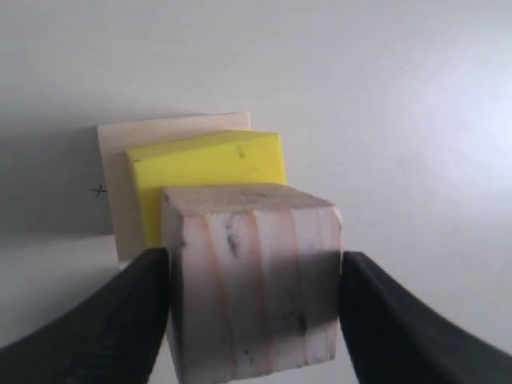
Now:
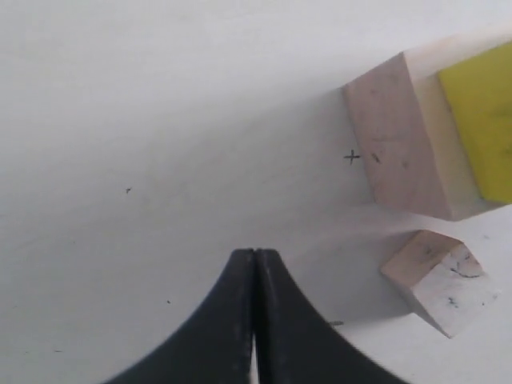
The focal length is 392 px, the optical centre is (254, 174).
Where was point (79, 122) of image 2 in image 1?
out of view
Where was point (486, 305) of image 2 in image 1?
hidden
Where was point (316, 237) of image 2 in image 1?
[49, 259]
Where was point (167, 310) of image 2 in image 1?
out of view
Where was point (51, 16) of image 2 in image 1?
out of view
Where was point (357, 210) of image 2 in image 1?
[96, 238]
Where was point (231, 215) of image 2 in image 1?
out of view
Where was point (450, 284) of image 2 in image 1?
hidden
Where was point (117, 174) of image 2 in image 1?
out of view
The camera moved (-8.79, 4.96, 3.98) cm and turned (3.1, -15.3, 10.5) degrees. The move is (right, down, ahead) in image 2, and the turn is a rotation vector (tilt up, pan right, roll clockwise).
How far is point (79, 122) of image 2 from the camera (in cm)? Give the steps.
Same point in image 1: out of view, so can't triangulate
Depth by eye ≈ 22.8 cm
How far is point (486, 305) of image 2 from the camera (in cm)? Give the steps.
Same point in image 1: hidden, so can't triangulate
Depth by eye ≈ 22.0 cm
